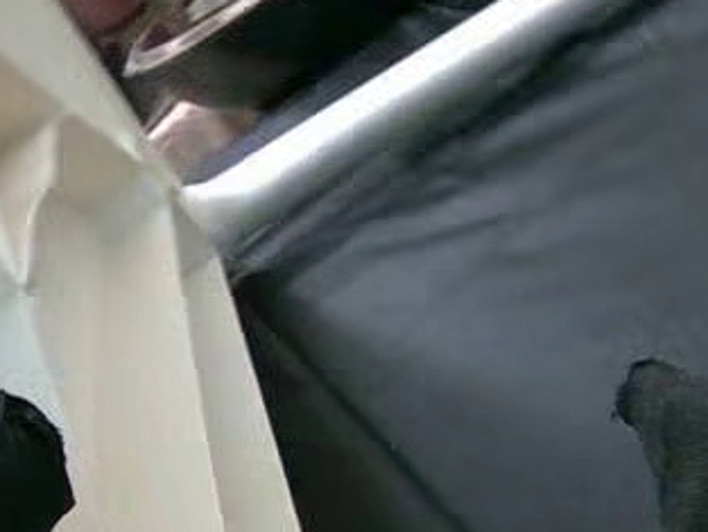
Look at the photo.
Operator: What's the camera's distance to the point at (663, 263)? [mm] Roughly is fine. Number only.
Robot: 360
Operator: What's the camera's distance to the point at (399, 483)? [mm] Roughly is fine. Number only.
Robot: 330
Operator: What's the camera's distance to the point at (295, 281)? [mm] Roughly is fine. Number only.
Robot: 510
Operator: What's the camera's distance to the point at (580, 186)? [mm] Roughly is fine. Number only.
Robot: 441
Operator: What's the camera's distance to the point at (476, 207)? [mm] Roughly is fine. Number only.
Robot: 477
Operator: What's the camera's distance to the point at (476, 320)? [mm] Roughly is fine. Number only.
Robot: 397
